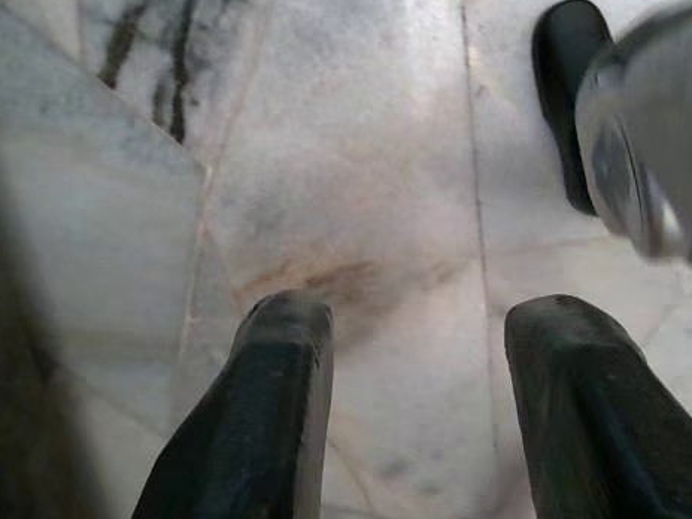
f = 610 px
which farther the spot at pixel (606, 430) vs the spot at pixel (501, 431): spot at pixel (501, 431)
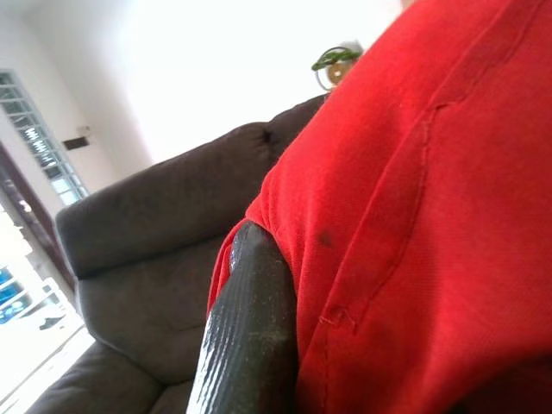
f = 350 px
which farther the spot at pixel (62, 378) vs the spot at pixel (291, 211): spot at pixel (62, 378)
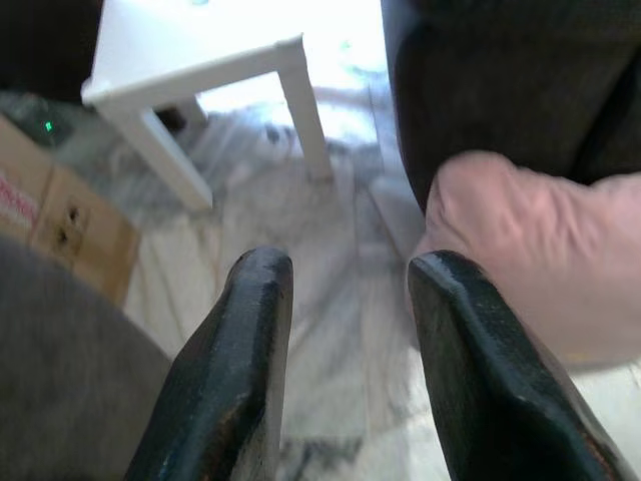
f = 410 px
which farther the spot at pixel (384, 268) vs the spot at pixel (117, 378): spot at pixel (384, 268)
